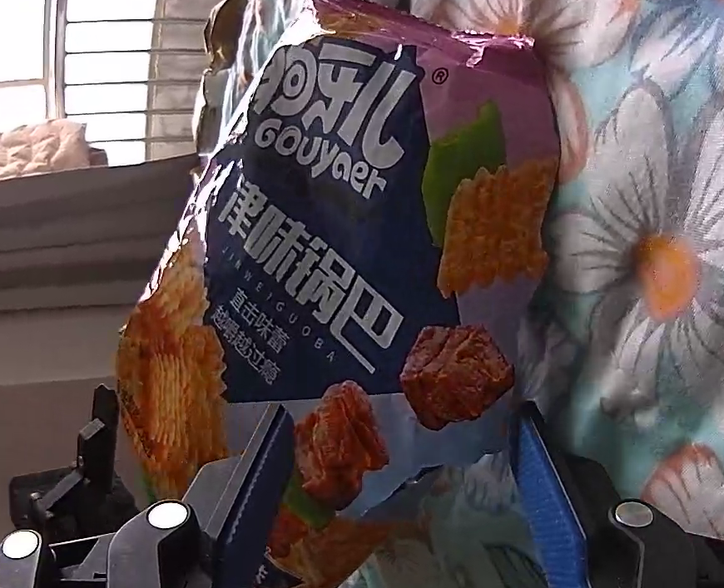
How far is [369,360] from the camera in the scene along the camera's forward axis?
0.11 m

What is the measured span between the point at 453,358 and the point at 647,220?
47 mm

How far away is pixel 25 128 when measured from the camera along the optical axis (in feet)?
5.88

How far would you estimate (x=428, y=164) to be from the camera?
0.09m

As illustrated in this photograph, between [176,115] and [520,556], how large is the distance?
2556 mm

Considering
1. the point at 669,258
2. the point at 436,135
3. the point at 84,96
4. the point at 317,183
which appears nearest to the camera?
the point at 669,258

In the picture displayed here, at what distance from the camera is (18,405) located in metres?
1.22

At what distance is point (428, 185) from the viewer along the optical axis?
92mm

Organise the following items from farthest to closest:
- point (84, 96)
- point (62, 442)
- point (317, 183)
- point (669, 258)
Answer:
1. point (84, 96)
2. point (62, 442)
3. point (317, 183)
4. point (669, 258)

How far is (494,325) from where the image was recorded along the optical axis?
3.68 inches

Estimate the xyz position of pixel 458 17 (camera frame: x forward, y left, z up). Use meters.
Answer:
(0.097, -0.020, 0.059)

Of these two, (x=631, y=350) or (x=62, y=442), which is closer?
(x=631, y=350)

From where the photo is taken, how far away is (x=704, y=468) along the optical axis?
5.3 cm

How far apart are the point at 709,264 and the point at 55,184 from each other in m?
1.55

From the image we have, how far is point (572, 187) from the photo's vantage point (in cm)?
7.4

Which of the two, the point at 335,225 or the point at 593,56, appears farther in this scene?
the point at 335,225

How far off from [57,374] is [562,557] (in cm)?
150.2

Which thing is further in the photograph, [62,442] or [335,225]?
[62,442]

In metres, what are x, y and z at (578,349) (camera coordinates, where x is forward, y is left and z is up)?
(0.076, -0.034, -0.009)

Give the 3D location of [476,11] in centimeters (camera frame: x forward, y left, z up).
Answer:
(9.1, -2.2, 5.8)

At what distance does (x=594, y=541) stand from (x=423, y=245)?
60 mm

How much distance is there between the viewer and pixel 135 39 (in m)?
1.94

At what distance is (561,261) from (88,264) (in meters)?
1.63
